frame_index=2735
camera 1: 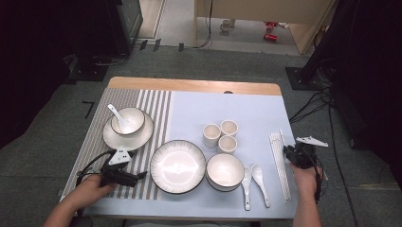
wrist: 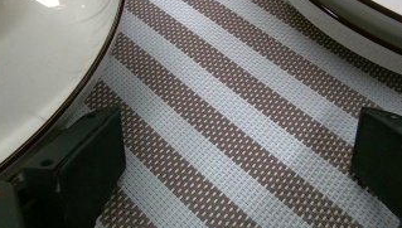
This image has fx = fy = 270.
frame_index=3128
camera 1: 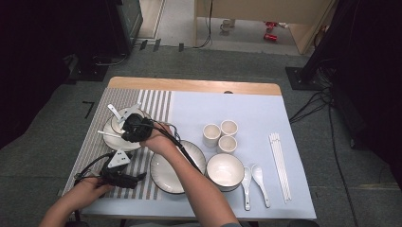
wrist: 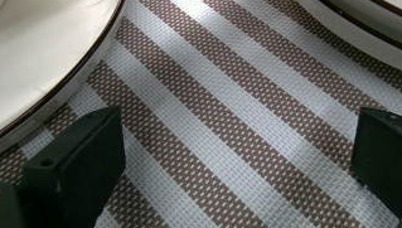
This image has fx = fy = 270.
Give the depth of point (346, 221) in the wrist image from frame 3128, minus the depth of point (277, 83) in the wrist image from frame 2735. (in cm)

-2.4

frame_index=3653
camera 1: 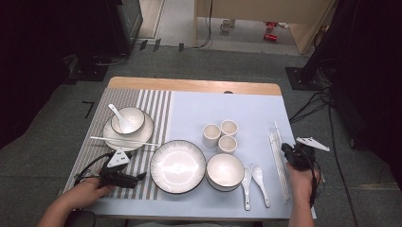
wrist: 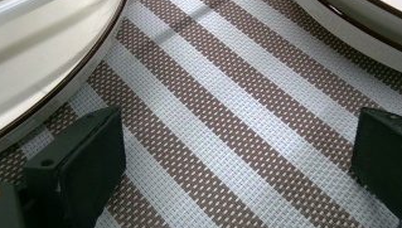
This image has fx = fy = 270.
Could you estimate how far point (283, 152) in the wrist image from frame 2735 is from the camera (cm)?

10.0

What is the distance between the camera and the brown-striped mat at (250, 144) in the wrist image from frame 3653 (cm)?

10.2

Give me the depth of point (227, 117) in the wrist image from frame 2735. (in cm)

10.7

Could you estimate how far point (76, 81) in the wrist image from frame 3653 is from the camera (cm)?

8.4

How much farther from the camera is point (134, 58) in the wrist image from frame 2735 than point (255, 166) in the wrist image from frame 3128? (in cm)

2.3

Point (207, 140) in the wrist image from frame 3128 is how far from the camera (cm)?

10.3

